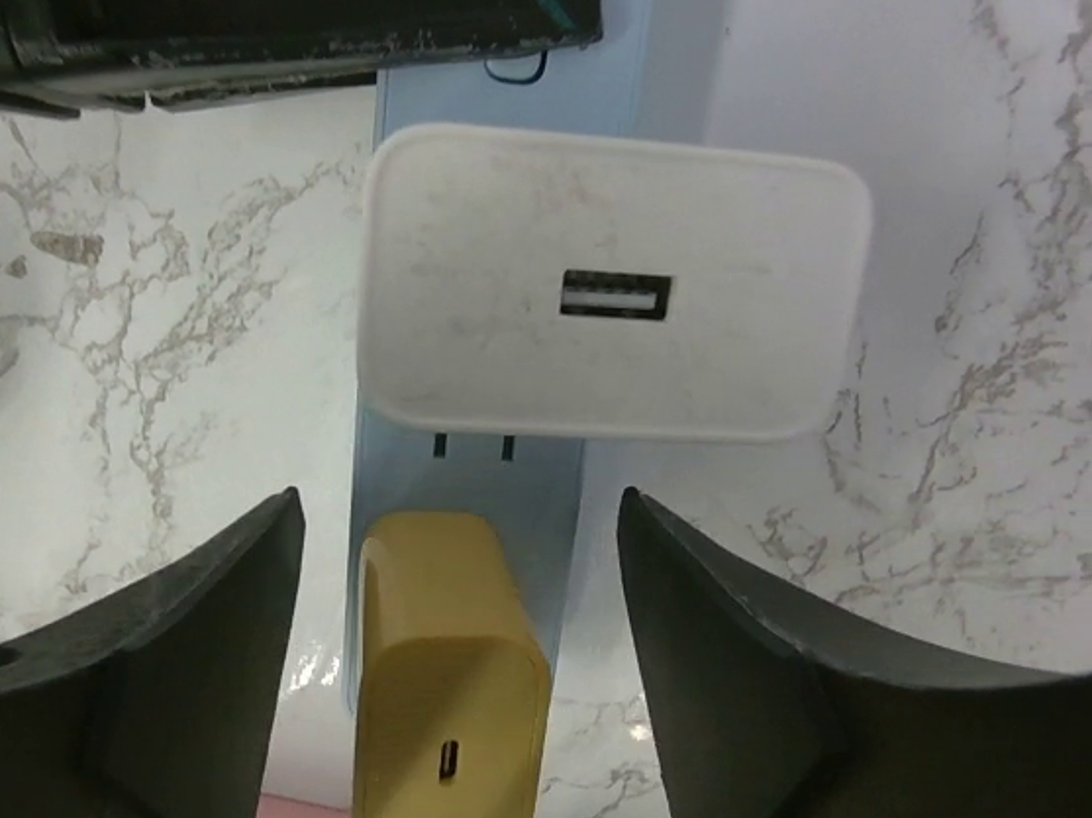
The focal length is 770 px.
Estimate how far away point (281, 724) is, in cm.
21.9
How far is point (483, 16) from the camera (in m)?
0.114
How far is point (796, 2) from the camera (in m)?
0.139
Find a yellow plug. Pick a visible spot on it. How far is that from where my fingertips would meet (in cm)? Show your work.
Where the fingertips would meet: at (459, 513), depth: about 14.9 cm
Yellow plug: at (457, 677), depth: about 10.6 cm
Forward = object depth - fingertip depth = 10.6 - 14.9 = -4.3 cm
Right of the fingertips: about 0.0 cm
Down from the fingertips: about 1.7 cm
Total distance = sqrt(forward^2 + right^2 + down^2) = sqrt((-4.3)^2 + 0.0^2 + 1.7^2) = 4.6 cm
